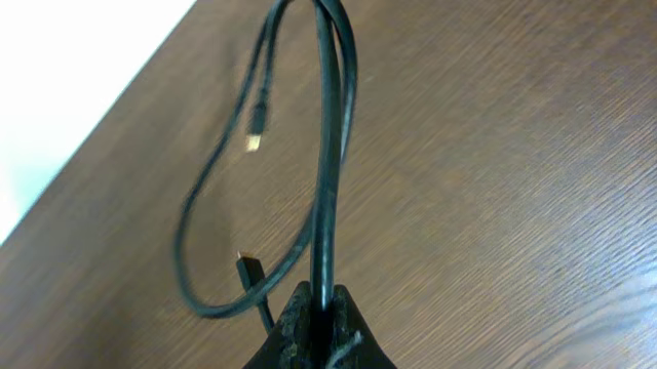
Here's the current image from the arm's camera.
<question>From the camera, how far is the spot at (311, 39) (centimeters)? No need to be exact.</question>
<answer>It's 28 cm away.</answer>
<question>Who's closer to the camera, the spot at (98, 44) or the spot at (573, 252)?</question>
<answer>That would be the spot at (573, 252).</answer>
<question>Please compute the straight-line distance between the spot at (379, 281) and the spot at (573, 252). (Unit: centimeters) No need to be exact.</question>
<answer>Around 13 cm, point to point.</answer>
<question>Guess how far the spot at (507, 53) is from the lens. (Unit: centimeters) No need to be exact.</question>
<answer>Estimated at 24 cm.</answer>
